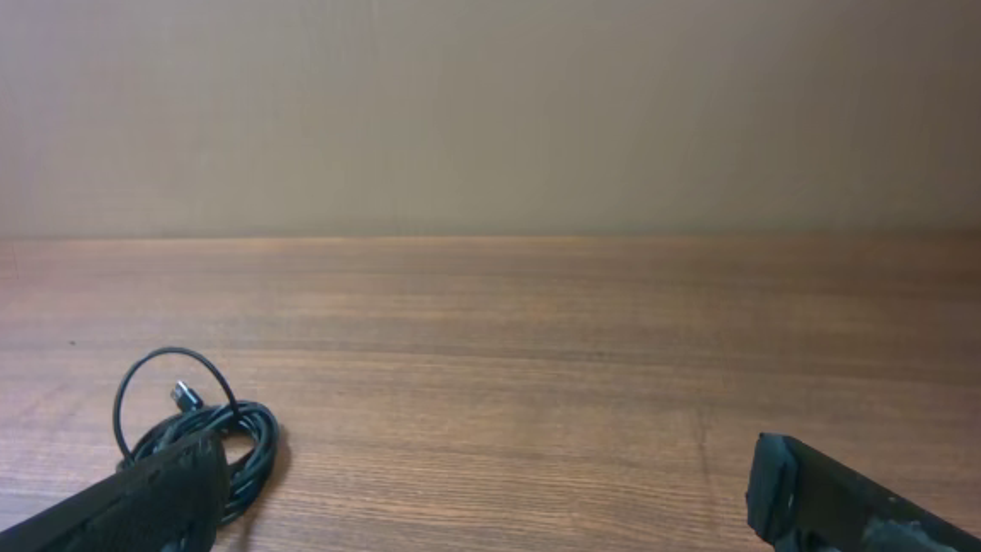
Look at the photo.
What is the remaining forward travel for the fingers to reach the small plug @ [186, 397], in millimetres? Still 243 millimetres.
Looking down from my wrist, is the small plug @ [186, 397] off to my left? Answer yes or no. yes
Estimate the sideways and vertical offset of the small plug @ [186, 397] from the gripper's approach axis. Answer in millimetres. You'd move 224 millimetres to the left and 184 millimetres down.
